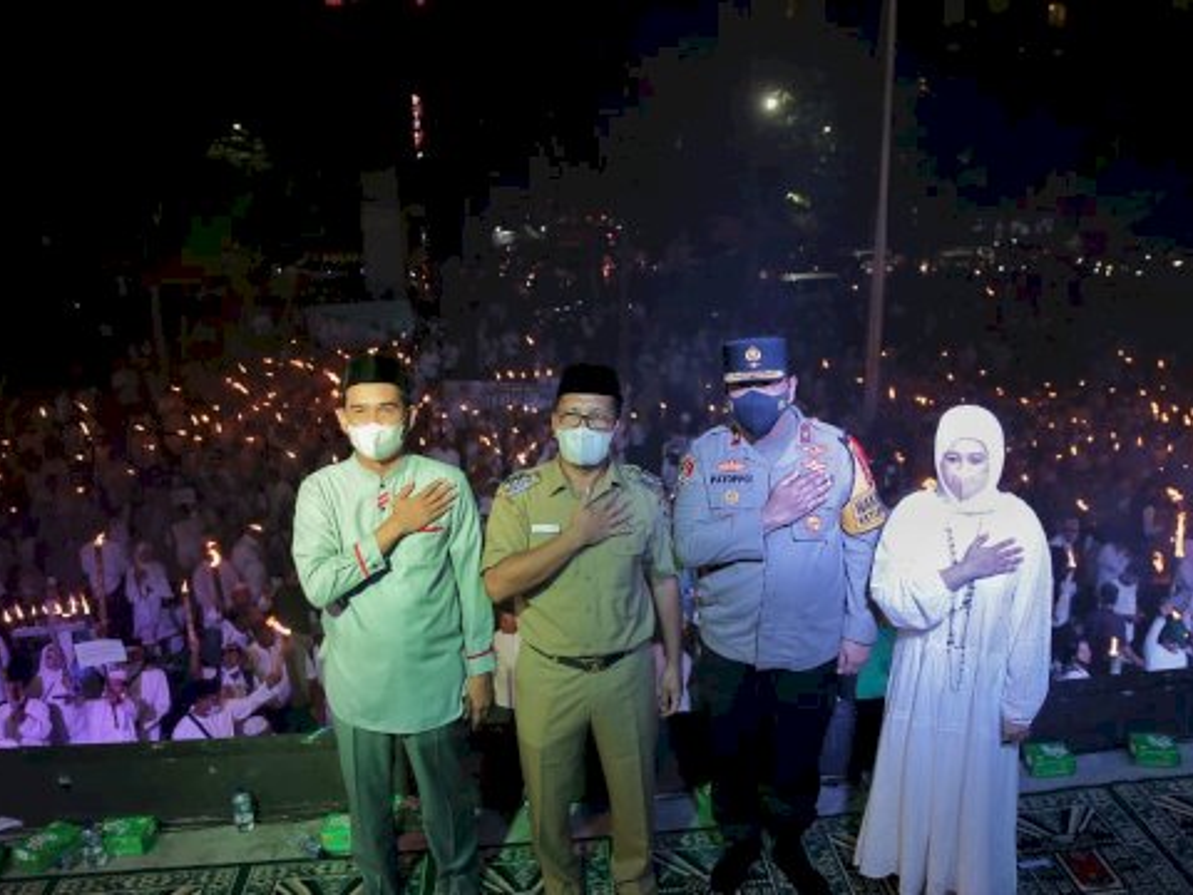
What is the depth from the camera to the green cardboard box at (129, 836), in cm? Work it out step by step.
Opposite edges: (100, 835), (157, 835)
Actual span across the line of sight ≈ 27.6 cm
Span in the image = 157 - 100 = 57 px
Focal length ≈ 1000 px
Distance = focal length * actual span / span in the image = 1000 * 27.6 / 57 = 484.2 cm
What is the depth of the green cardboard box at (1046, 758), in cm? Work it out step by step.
Opposite edges: (1022, 760), (1076, 760)
Actual span across the line of sight ≈ 29.4 cm
Span in the image = 1076 - 1022 = 54 px
Distance = focal length * actual span / span in the image = 1000 * 29.4 / 54 = 544.4 cm
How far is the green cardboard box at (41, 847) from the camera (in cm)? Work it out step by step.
Opposite edges: (9, 860), (81, 836)
Actual span across the line of sight ≈ 35.8 cm
Span in the image = sqrt((81 - 9)^2 + (860 - 836)^2) = 76 px
Distance = focal length * actual span / span in the image = 1000 * 35.8 / 76 = 471.1 cm
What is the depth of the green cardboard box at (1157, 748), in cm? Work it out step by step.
Opposite edges: (1128, 751), (1180, 751)
Actual span across the line of sight ≈ 29.2 cm
Span in the image = 1180 - 1128 = 52 px
Distance = focal length * actual span / span in the image = 1000 * 29.2 / 52 = 561.5 cm
